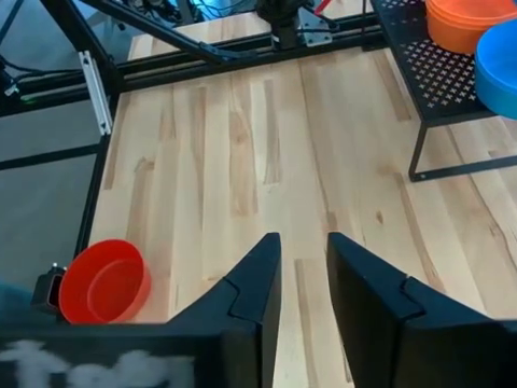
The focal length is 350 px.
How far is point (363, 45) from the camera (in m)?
0.679
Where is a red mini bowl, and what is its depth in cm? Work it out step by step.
Location: (106, 279)
Opposite edges: (61, 281), (150, 281)
Span in the image = 150 - 61 = 89 px
Real span ≈ 12.0 cm
Distance from the camera = focal length · real span / span in the image = 350 · 12.0 / 89 = 47.2 cm
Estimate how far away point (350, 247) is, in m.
0.094
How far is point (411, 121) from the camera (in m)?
0.570
